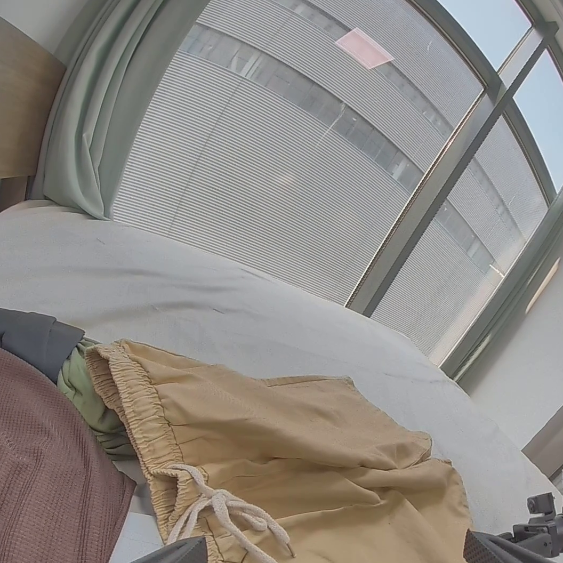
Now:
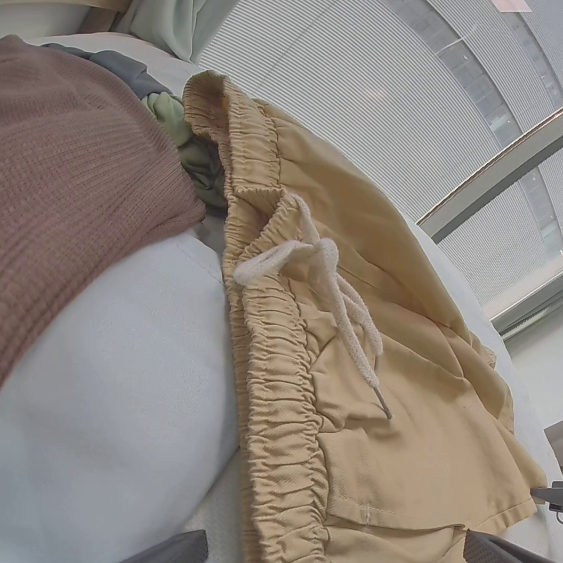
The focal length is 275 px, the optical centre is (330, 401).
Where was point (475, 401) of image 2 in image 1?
[405, 509]
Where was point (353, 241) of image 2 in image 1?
[249, 453]
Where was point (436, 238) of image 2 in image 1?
[372, 303]
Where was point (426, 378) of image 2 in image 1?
[349, 518]
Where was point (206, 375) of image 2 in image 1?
out of view
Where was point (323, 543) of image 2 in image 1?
out of view
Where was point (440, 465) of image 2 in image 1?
out of view
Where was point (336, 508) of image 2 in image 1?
out of view
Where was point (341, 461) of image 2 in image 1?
out of view
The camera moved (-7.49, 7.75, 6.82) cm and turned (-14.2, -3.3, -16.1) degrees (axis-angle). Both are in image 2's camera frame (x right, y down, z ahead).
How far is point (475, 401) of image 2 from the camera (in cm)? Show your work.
Match in image 1: (405, 509)
Lens distortion: too large to triangulate
Depth by eye ≈ 28.7 cm
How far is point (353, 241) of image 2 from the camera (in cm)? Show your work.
Match in image 1: (249, 453)
Lens distortion: too large to triangulate
Depth by eye ≈ 16.9 cm
